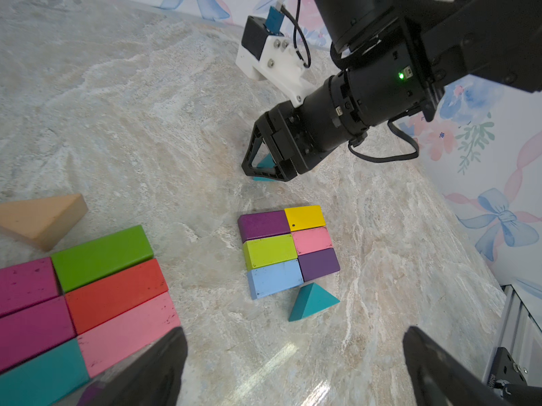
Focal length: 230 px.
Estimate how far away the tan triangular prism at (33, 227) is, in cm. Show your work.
Physical size: about 3.4 cm
Edges: (30, 199), (36, 248)
Apparent size = sqrt((36 - 30)^2 + (248 - 199)^2) = 49 px
Depth = focal length * physical size / apparent size = 230 * 3.4 / 49 = 16.0 cm
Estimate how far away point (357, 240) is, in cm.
35.8
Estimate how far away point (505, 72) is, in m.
0.141
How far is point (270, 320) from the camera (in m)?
0.244
